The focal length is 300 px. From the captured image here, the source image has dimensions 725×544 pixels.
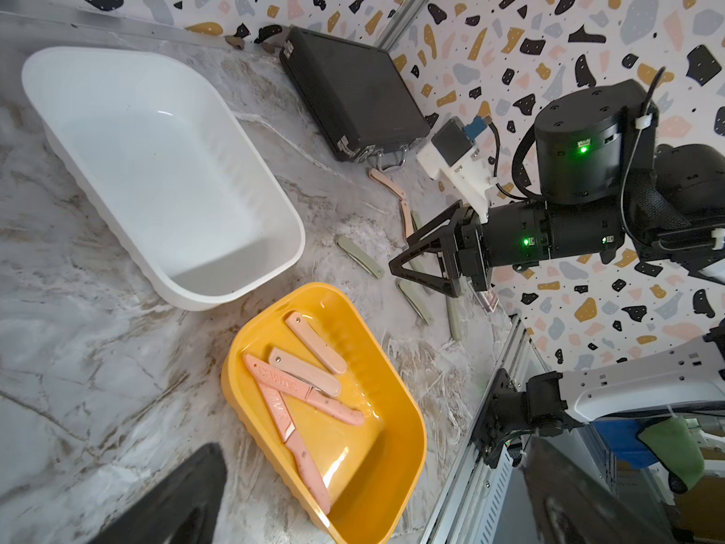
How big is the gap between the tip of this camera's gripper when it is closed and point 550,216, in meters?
0.253

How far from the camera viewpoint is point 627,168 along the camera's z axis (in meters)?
0.210

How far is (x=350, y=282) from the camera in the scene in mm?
469

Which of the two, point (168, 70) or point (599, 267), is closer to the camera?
point (168, 70)

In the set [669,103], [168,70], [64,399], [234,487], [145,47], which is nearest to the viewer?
[64,399]

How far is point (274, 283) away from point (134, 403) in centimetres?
17.3

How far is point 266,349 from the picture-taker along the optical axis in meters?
0.345

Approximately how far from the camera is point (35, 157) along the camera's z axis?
28.6 cm

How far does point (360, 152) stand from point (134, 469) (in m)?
0.487

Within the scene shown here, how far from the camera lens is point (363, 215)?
0.544 meters

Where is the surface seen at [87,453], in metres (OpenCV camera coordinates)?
(-0.208, 0.129, 0.235)

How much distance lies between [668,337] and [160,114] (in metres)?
0.983

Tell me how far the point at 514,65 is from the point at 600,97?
529mm

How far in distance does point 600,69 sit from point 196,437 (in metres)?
0.825

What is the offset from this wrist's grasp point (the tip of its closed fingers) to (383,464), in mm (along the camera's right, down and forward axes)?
(22, 167, 271)

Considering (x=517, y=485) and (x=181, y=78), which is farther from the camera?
(x=517, y=485)

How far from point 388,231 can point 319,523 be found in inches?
16.72

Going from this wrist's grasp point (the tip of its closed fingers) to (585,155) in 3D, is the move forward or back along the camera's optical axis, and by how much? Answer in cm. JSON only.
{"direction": "forward", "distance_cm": 11.8}

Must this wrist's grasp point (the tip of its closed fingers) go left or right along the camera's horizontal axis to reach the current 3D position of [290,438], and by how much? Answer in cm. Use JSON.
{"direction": "left", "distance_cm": 7.9}

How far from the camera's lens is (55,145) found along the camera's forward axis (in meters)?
0.267

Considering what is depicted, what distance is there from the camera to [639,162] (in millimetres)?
212

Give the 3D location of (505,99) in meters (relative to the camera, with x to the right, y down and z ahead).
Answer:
(0.312, -0.348, 0.662)

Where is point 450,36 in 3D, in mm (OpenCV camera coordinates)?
(197, -487, 688)

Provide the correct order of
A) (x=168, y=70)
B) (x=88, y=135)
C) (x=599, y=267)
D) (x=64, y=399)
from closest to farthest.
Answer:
(x=64, y=399) → (x=88, y=135) → (x=168, y=70) → (x=599, y=267)

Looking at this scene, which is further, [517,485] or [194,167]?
[517,485]

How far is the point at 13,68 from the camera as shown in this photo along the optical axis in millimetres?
303

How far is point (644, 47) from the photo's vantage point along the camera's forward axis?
1.733ft
